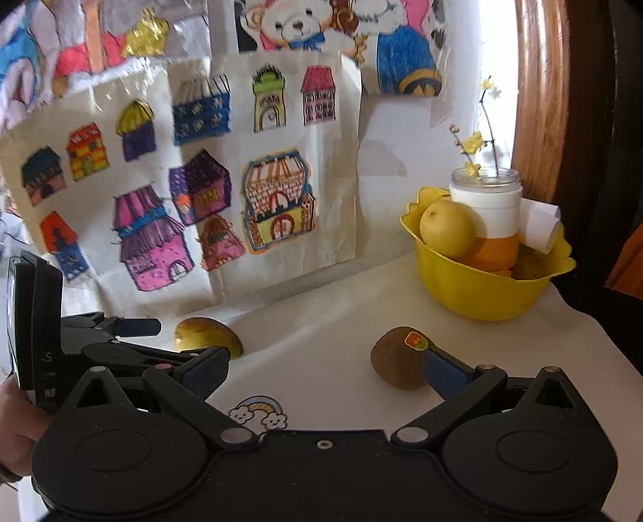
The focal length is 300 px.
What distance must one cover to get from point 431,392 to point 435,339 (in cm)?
6.9

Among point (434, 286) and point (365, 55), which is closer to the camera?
point (365, 55)

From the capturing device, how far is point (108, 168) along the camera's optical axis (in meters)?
0.206

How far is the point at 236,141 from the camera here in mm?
255

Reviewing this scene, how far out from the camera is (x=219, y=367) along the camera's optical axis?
11.5 centimetres

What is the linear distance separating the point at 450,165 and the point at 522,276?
0.184 meters

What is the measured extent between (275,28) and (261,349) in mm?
334

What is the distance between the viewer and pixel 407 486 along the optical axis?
4.2cm

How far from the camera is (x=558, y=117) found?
0.246 m

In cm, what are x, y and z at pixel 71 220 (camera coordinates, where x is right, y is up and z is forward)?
(-24.6, 5.5, 21.1)

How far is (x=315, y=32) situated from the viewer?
0.732 ft

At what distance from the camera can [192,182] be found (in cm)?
25.2

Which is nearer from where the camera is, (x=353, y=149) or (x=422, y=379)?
(x=422, y=379)

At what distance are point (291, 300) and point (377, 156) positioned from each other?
207 millimetres

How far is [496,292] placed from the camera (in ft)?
0.858

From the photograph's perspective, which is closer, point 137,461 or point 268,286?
point 137,461

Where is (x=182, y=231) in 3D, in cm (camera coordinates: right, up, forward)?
(-14.1, 4.5, 27.3)

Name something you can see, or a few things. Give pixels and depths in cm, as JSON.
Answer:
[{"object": "yellow bowl", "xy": [482, 289], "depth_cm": 26.5}, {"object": "pear", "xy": [207, 335], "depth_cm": 28.0}, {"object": "rainbow sticker", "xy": [259, 413], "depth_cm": 25.7}, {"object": "kiwi", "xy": [396, 361], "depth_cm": 25.1}]
